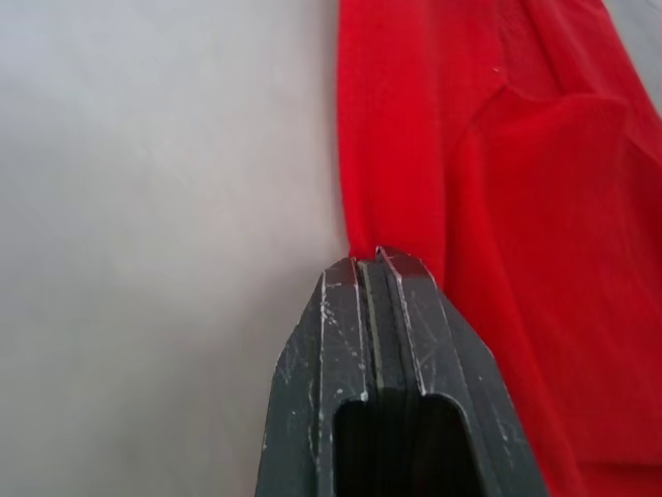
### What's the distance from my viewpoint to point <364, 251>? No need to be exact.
10 cm

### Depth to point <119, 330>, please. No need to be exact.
8 cm

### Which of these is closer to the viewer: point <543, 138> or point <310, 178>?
point <310, 178>

